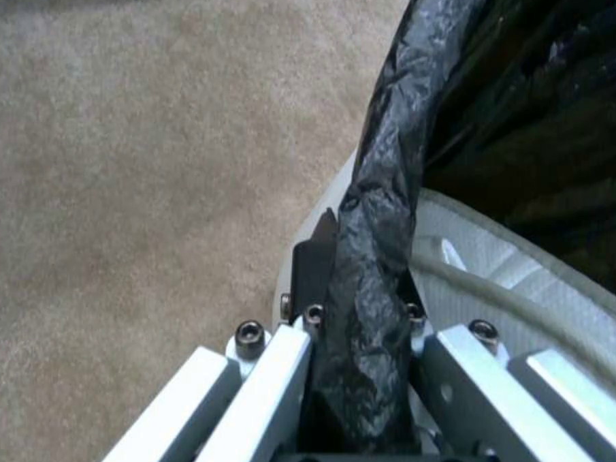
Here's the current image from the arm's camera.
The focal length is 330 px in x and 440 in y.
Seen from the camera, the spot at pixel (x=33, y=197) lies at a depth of 0.385 m.
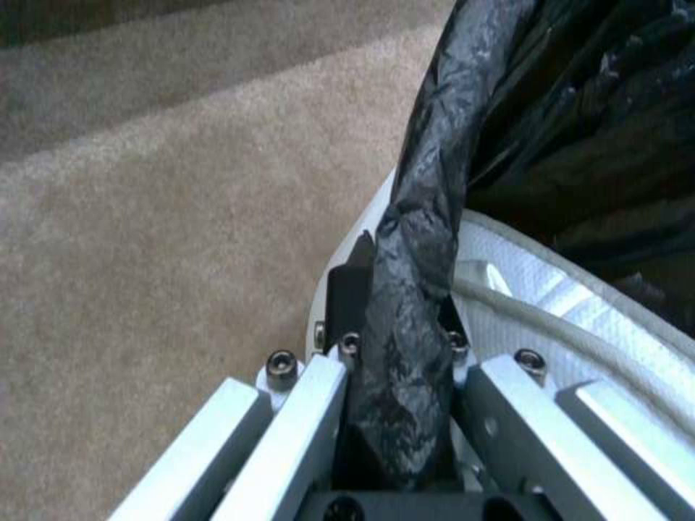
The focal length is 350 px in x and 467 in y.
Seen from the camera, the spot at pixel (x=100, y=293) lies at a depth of 0.374 m.
